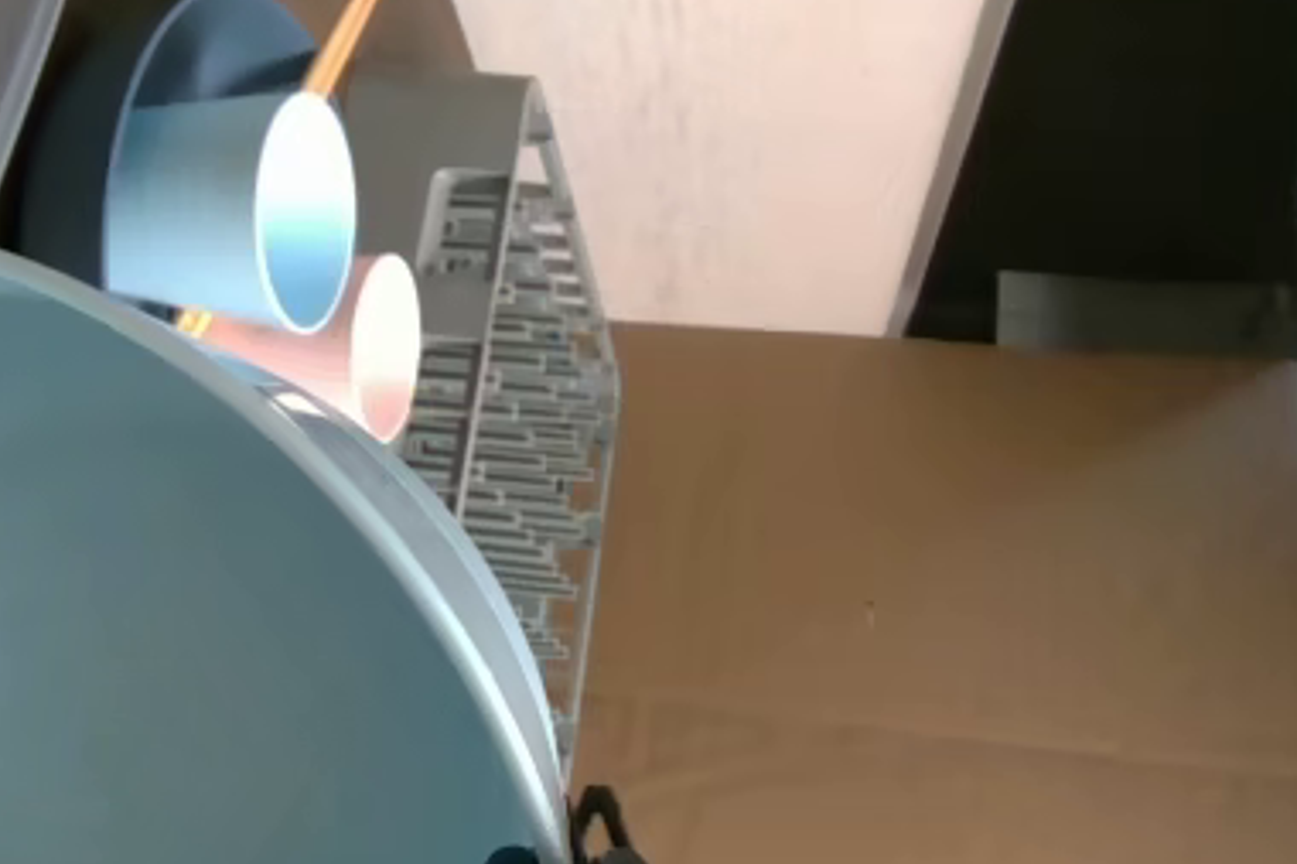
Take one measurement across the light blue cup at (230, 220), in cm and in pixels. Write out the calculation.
Physical size ≈ 6.6 cm
Endpoints: (230, 100), (230, 315)
Size in the image = 315 - 100 = 215 px
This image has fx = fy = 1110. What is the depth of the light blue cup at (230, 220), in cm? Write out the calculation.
Depth = focal length × physical size / size in the image = 1110 × 6.6 / 215 = 34.1 cm
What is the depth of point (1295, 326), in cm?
108.9
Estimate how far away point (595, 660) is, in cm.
113.7
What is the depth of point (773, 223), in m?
0.996
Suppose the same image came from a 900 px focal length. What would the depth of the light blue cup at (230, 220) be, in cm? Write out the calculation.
Depth = focal length × physical size / size in the image = 900 × 6.6 / 215 = 27.6 cm
